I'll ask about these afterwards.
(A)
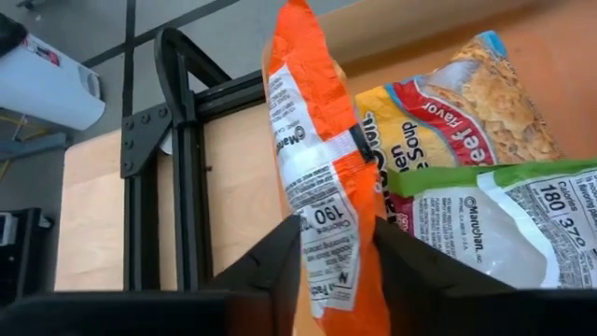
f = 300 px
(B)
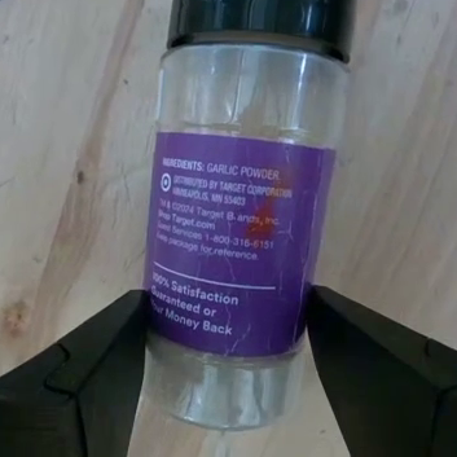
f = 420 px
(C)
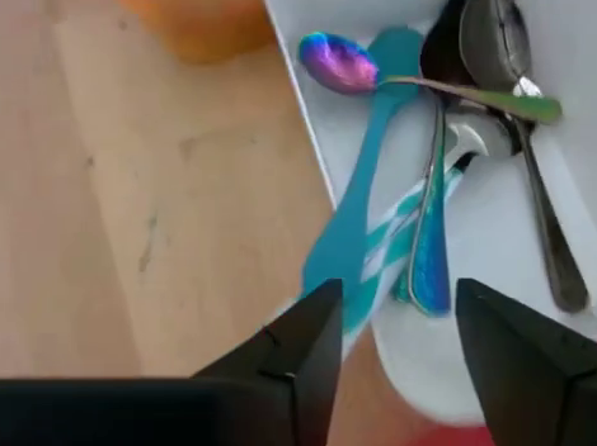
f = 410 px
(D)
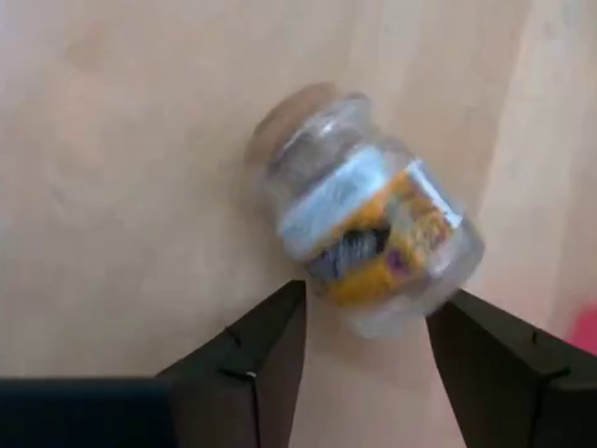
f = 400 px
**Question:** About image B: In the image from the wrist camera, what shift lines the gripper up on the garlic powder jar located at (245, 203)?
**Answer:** 0.4 cm right and 2.8 cm up

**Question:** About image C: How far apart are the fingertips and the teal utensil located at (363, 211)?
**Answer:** 4.7 cm

